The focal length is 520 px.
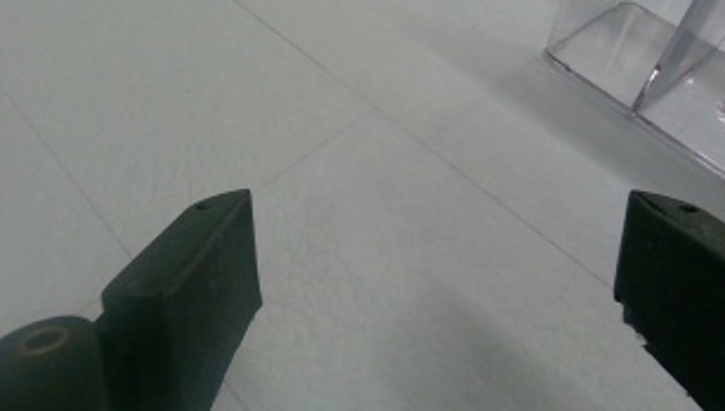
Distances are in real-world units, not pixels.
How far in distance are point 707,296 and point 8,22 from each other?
0.852ft

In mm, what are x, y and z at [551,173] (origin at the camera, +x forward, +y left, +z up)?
(169, -64, 11)

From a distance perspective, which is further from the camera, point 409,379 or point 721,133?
point 721,133

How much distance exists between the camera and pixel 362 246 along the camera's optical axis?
156mm

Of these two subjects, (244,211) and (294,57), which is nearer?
(244,211)

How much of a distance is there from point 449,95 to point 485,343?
0.308ft

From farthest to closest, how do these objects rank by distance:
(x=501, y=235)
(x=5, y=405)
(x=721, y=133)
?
1. (x=721, y=133)
2. (x=501, y=235)
3. (x=5, y=405)

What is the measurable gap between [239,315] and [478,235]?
0.088 metres

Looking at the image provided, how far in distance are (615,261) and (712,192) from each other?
47 mm

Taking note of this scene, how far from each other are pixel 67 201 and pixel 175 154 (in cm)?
3.6

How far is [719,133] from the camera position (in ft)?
0.580

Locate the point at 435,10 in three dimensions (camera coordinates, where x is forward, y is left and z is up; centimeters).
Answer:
(21.7, -3.2, 8.4)

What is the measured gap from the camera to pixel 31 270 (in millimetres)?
155

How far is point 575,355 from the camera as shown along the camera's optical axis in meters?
0.136

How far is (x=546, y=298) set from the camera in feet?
0.476

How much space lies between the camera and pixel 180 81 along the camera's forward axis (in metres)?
0.196

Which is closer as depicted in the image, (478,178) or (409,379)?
(409,379)

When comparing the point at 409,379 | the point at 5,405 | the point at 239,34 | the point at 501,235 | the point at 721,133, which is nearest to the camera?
the point at 5,405

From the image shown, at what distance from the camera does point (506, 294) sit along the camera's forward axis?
14.6 centimetres

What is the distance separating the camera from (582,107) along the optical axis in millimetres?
185

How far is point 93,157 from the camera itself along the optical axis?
0.582 feet

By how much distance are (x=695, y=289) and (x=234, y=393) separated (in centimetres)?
10.7

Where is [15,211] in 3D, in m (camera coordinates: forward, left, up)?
(0.166, 0.108, -0.002)
